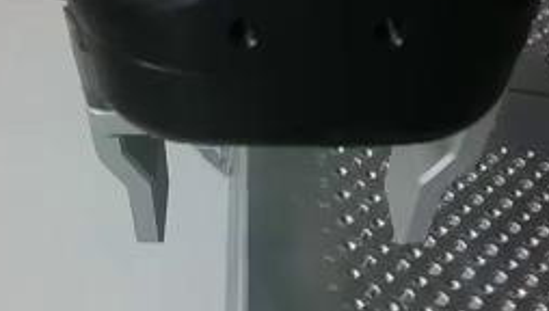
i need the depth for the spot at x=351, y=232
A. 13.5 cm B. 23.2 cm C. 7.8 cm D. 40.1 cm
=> D.
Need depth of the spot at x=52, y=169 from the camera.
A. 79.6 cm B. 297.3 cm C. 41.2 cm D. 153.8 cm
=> C.
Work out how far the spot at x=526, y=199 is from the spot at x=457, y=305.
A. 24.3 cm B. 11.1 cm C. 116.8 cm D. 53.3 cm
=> B.
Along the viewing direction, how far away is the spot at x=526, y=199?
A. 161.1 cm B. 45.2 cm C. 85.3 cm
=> B.
